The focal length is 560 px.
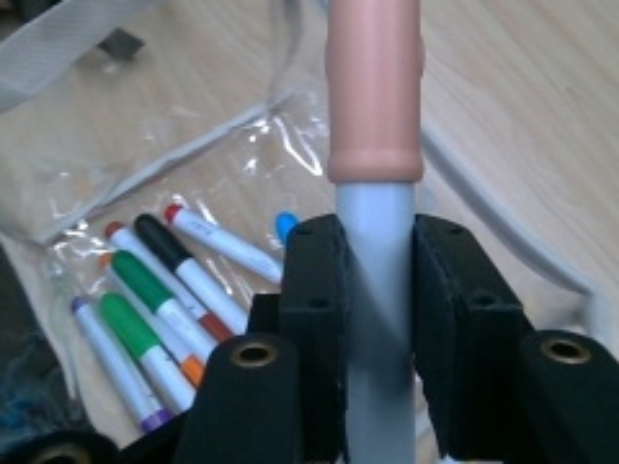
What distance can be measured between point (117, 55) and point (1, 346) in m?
0.22

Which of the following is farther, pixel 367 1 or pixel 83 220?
pixel 83 220

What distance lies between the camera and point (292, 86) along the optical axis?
1.389ft

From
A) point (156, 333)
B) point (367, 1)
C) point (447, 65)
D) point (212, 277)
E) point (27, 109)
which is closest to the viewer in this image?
point (367, 1)

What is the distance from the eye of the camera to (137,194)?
38.7 cm

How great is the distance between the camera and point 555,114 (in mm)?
424

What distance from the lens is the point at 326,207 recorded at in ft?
1.28

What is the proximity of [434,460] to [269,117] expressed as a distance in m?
0.26

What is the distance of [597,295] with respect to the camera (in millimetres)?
154

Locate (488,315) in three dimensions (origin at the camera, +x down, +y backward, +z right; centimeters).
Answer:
(1.0, -6.7, 2.2)

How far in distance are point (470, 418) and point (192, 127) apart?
368 millimetres

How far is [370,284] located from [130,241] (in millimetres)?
302

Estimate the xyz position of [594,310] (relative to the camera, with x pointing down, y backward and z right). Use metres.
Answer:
(0.022, -0.154, 0.080)

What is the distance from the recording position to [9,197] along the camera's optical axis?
383 millimetres

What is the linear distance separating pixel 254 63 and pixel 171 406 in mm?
256

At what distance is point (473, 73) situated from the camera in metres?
0.43

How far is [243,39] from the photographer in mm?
439

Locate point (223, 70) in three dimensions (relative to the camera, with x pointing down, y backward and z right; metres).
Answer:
(-0.123, -0.428, -0.065)

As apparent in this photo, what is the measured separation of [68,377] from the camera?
344 mm

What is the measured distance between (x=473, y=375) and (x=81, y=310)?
322mm

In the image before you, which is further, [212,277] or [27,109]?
[27,109]

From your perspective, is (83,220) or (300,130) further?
(300,130)

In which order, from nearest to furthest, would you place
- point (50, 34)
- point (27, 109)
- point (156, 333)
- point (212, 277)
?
point (50, 34)
point (156, 333)
point (212, 277)
point (27, 109)
